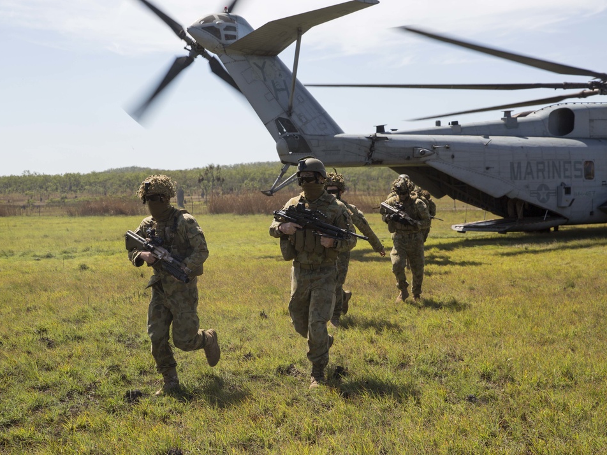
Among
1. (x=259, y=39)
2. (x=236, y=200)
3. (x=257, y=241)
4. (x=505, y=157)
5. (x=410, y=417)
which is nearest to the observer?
(x=410, y=417)

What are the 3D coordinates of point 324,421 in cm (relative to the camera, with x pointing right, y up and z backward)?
(18, -163, -452)

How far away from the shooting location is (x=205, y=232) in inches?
900

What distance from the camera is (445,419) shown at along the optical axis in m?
4.43

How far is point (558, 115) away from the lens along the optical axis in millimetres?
17520

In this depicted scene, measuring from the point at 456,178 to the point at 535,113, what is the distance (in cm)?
485

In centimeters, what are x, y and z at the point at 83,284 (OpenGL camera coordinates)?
(-448, -116, -1101)

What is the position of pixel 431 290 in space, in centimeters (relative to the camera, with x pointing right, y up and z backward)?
(228, -113, -955)

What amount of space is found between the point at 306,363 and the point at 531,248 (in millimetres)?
10779

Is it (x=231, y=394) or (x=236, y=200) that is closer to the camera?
(x=231, y=394)

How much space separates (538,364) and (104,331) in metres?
5.47

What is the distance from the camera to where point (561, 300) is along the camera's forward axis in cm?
848

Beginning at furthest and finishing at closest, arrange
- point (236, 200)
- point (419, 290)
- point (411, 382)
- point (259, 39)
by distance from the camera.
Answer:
point (236, 200) > point (259, 39) > point (419, 290) > point (411, 382)

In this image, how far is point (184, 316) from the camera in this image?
17.2ft

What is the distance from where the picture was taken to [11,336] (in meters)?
7.18

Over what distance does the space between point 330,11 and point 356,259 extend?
6036 millimetres

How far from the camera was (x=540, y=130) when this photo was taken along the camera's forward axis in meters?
17.2

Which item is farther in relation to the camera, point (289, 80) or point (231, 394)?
point (289, 80)

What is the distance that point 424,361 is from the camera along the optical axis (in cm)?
595

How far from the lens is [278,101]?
14.3 metres

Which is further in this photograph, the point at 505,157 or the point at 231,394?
the point at 505,157

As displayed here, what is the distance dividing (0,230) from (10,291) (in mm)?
15370

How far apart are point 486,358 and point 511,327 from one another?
139 centimetres
